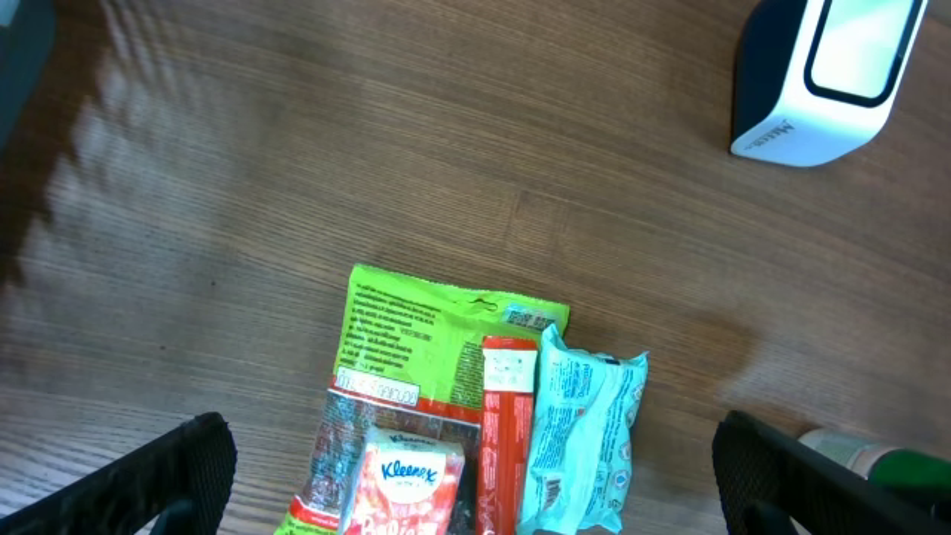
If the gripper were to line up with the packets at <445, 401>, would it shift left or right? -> Left.
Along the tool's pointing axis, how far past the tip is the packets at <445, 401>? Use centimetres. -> ~14.8 centimetres.
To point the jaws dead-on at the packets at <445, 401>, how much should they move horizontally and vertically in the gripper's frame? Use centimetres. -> 1.8 centimetres to the left and 12.2 centimetres down.
